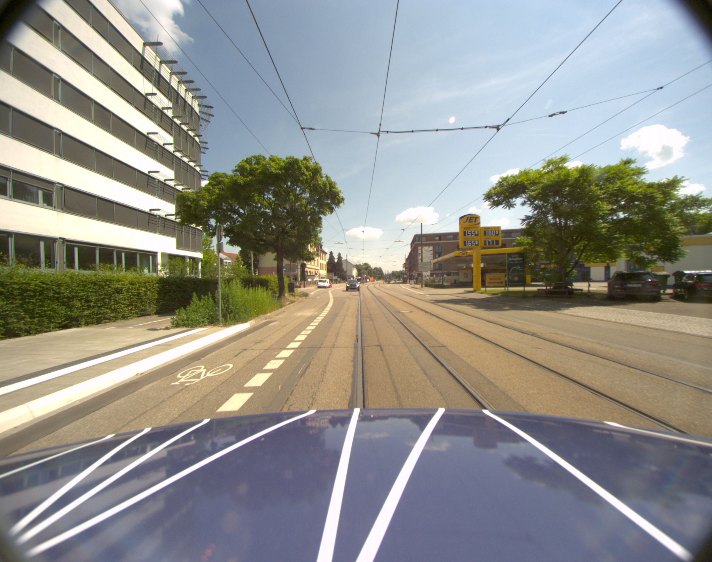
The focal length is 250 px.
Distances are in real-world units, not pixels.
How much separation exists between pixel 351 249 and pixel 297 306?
53.8 ft

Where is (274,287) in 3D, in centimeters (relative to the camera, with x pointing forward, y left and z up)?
(2543, 849, -40)

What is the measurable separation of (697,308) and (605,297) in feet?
18.4

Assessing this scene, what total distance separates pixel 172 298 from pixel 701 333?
1901cm

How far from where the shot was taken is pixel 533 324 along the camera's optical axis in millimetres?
8387

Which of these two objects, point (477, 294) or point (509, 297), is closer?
point (509, 297)

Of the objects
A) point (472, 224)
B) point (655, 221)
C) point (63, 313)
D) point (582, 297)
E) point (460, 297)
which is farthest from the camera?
point (472, 224)

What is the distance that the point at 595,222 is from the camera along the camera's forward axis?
1475cm

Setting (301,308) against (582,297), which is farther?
(582,297)

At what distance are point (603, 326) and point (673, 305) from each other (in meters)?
7.40

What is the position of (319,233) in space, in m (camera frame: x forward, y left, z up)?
(19.57, 2.96, 3.95)

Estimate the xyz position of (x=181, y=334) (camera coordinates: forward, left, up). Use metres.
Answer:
(7.77, 5.46, -1.57)

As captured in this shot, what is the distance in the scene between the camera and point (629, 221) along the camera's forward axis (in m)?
16.6

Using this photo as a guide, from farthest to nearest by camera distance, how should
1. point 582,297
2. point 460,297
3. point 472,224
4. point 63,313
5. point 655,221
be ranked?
point 472,224, point 460,297, point 582,297, point 655,221, point 63,313

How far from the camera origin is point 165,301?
11.5 meters

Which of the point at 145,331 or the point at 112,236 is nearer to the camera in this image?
the point at 145,331

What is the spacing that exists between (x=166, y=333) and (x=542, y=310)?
15.4 metres

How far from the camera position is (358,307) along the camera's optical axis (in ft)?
46.6

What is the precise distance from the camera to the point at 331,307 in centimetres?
1534

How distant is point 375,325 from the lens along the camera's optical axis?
8.73 metres

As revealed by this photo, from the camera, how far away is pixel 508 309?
1227 cm

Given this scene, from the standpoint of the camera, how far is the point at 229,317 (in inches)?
347

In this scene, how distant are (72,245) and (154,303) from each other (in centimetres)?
944
